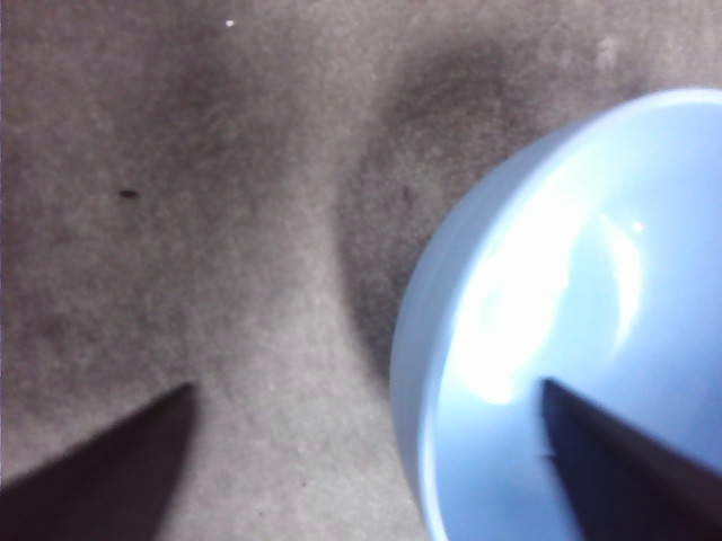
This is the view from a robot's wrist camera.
- estimated depth of the surface at (112, 120) (millimeters): 118
- depth of the surface at (289, 209) (millimeters): 137
- sensor-to-surface at (407, 163) distance (millimeters): 147
- the surface at (147, 214) distance to camera (millimeters): 124
- camera range to the surface at (389, 221) (millimeters): 148
- the surface at (201, 162) depth (millimeters): 127
- the surface at (168, 72) camera range (millimeters): 121
- the surface at (389, 221) ↔ the surface at (168, 72) distance (millimeters): 68
